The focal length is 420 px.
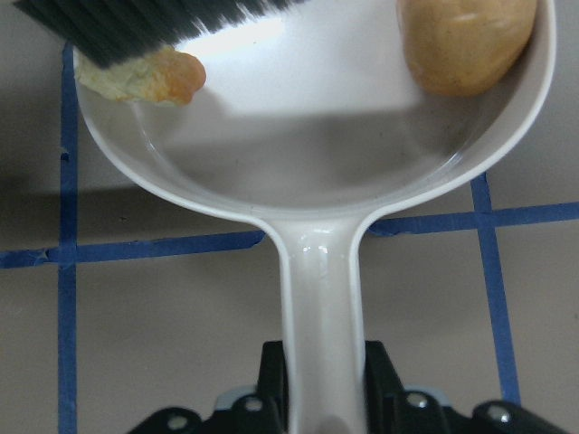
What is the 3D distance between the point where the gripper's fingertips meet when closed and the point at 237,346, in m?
0.08

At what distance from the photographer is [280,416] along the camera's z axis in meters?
0.12

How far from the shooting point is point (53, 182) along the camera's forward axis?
0.805 feet

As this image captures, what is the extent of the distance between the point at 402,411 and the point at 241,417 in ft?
0.14

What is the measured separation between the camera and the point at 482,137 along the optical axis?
0.694ft

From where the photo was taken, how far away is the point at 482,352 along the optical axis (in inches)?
8.96

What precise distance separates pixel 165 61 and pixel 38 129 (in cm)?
9.9

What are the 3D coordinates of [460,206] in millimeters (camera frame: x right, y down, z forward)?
(97, -6, 240)

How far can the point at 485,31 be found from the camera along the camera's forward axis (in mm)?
183

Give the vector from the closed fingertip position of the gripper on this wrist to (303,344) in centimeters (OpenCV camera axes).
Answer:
(-0.8, -1.3, -1.3)

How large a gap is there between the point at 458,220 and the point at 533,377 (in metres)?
0.09

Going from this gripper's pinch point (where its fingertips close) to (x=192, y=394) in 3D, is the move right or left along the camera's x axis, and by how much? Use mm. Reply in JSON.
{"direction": "left", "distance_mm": 65}

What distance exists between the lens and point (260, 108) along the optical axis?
0.24m

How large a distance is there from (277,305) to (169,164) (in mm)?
97

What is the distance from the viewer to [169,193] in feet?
0.57

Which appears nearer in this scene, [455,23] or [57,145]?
[455,23]

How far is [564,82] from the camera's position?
0.25m

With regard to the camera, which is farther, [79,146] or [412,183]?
[79,146]

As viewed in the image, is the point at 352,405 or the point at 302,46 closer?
the point at 352,405

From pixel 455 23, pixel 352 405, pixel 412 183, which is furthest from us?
pixel 412 183

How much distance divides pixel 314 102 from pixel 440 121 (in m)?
0.07

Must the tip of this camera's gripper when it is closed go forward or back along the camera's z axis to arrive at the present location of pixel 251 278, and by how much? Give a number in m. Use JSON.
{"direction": "forward", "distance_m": 0.075}

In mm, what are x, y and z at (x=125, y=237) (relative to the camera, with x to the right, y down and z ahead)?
(-95, 12, 240)

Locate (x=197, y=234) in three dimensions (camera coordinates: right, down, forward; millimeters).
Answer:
(-53, 10, 239)

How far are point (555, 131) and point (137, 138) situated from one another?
0.24 meters

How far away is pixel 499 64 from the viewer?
0.645ft

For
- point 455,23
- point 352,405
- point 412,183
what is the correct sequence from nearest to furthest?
point 352,405
point 455,23
point 412,183
